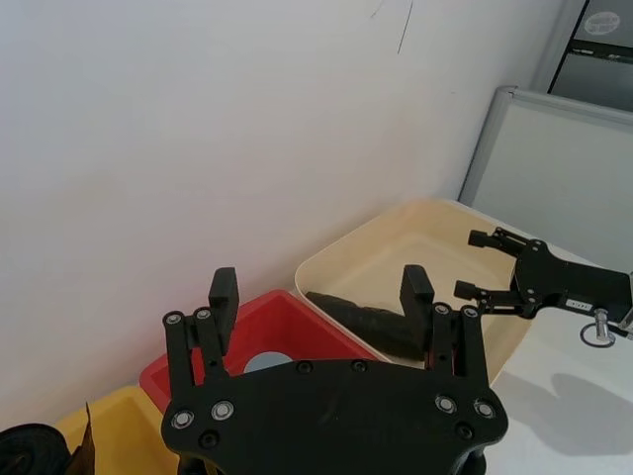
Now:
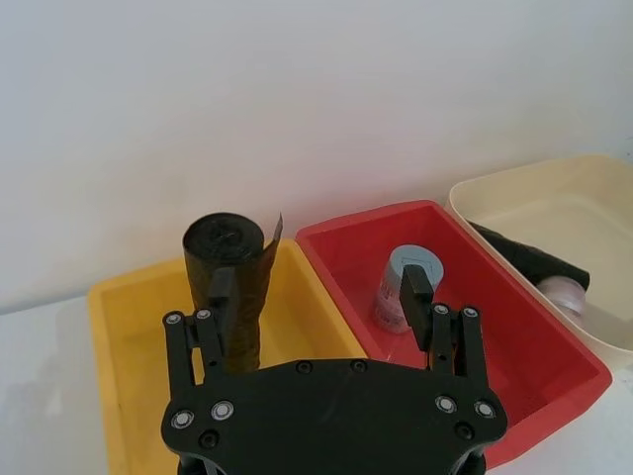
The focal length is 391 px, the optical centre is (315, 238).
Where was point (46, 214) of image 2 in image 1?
out of view
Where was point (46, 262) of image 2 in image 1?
out of view
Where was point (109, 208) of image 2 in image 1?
out of view
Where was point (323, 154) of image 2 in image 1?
[151, 281]
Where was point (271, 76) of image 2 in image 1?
[57, 230]
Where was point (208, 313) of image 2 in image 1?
on the gripper
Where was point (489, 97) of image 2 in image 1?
[308, 180]
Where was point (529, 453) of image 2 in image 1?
out of view
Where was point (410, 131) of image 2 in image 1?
[240, 230]
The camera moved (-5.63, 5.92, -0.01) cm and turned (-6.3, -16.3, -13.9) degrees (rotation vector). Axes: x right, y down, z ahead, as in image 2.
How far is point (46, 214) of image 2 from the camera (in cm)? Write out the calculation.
Match in image 1: out of view, so can't triangulate
Depth by eye ≈ 31.3 cm
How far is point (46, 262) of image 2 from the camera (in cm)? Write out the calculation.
Match in image 1: out of view, so can't triangulate
Depth by eye ≈ 34.4 cm
